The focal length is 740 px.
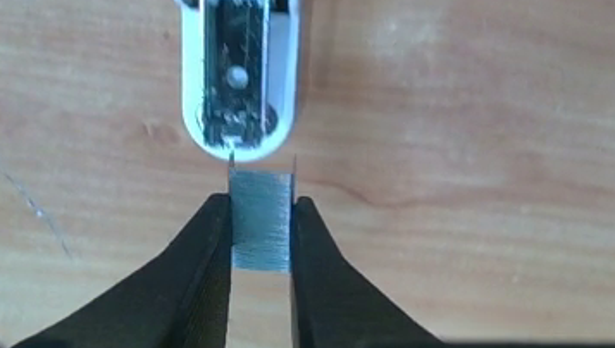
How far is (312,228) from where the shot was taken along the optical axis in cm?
12.5

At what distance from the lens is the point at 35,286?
0.213 meters

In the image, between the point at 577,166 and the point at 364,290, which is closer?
the point at 364,290

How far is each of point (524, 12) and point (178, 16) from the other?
8.4cm

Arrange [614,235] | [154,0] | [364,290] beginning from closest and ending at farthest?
[364,290] < [154,0] < [614,235]

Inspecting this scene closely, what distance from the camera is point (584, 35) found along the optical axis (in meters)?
0.179

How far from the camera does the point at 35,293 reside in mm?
214

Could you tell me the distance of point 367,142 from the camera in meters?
0.192

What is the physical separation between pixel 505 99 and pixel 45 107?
0.117 meters

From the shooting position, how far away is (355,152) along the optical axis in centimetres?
19.3

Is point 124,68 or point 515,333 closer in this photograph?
point 124,68

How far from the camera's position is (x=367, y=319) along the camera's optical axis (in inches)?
3.42

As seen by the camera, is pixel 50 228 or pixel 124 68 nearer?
pixel 124 68

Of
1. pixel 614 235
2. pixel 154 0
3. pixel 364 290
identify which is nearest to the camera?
pixel 364 290

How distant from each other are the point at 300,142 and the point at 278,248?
0.049 meters

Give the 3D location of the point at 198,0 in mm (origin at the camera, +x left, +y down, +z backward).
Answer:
(24, -38, -158)

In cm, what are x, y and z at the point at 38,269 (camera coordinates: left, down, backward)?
(7.6, 2.7, -21.0)

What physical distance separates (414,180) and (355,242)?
24mm

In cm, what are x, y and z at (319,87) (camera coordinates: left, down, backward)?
(-0.3, -2.2, -18.5)

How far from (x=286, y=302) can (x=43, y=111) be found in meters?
0.085

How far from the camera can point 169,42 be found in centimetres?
18.1

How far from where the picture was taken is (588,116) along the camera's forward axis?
0.615ft
